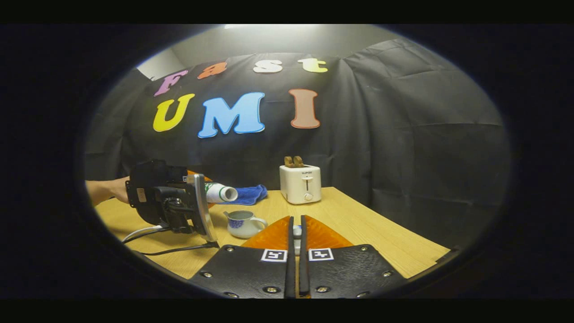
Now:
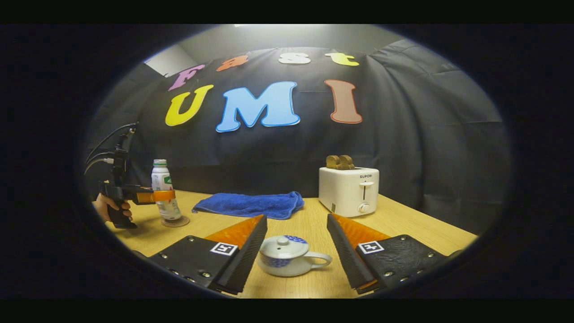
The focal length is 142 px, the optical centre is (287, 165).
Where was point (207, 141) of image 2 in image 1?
[191, 145]
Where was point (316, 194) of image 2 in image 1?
[279, 187]
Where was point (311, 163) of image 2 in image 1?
[274, 162]
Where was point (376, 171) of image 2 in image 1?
[318, 169]
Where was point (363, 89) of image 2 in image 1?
[326, 96]
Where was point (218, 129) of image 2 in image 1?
[199, 135]
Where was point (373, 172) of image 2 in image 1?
[314, 170]
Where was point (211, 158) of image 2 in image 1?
[195, 159]
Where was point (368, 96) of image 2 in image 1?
[329, 102]
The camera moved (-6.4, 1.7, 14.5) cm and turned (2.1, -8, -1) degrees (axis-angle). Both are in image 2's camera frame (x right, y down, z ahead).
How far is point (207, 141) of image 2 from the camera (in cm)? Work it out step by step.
Match in image 1: (191, 145)
Lens distortion: too large to triangulate
Estimated depth ~ 60.2 cm
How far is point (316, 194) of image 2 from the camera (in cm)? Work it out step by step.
Match in image 1: (279, 187)
Lens distortion: too large to triangulate
Estimated depth ~ 59.1 cm
